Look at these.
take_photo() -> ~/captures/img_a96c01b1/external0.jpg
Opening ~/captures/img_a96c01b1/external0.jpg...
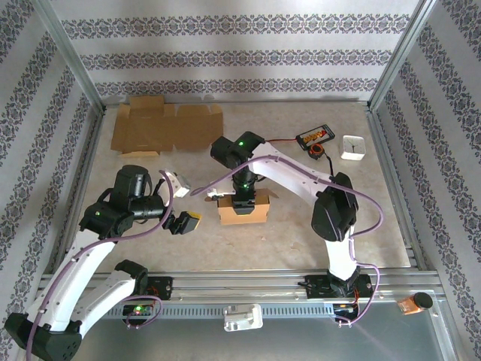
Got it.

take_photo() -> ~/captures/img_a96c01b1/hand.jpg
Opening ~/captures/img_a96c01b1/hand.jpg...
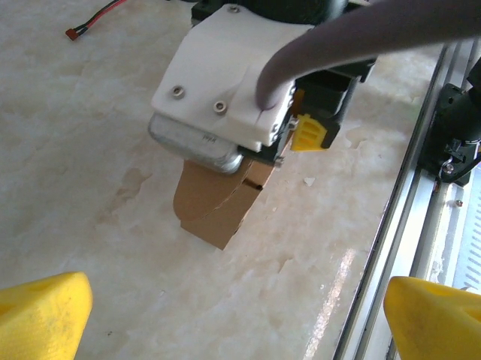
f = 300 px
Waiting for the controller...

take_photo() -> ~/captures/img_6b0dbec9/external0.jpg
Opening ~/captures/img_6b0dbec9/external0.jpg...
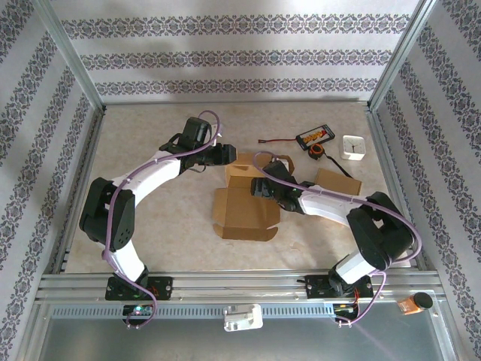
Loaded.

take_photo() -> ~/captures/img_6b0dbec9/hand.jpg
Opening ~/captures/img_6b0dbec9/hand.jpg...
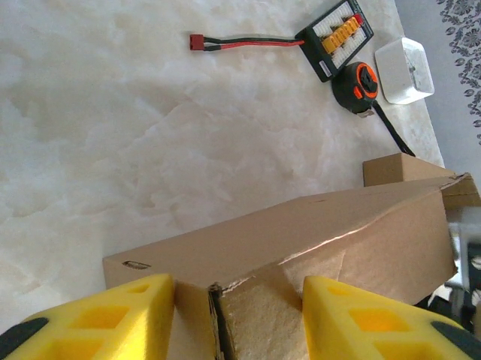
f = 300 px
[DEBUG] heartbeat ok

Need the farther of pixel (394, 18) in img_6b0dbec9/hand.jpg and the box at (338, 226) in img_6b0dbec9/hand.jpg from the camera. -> Pixel (394, 18) in img_6b0dbec9/hand.jpg
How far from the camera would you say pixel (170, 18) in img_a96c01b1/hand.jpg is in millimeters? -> 482 mm
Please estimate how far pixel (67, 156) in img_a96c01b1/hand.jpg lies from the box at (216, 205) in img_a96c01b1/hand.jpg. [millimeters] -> 245 mm
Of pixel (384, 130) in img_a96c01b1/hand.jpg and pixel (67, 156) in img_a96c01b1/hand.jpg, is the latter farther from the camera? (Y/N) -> N
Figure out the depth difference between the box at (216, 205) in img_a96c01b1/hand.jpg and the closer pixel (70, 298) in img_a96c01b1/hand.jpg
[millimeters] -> 102 mm
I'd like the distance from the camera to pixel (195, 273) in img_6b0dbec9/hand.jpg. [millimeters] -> 98 mm
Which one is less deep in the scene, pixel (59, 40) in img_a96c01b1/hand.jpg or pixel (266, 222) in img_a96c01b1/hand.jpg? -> Pixel (266, 222) in img_a96c01b1/hand.jpg
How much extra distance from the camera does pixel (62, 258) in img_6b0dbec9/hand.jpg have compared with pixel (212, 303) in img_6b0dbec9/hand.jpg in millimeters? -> 107 mm
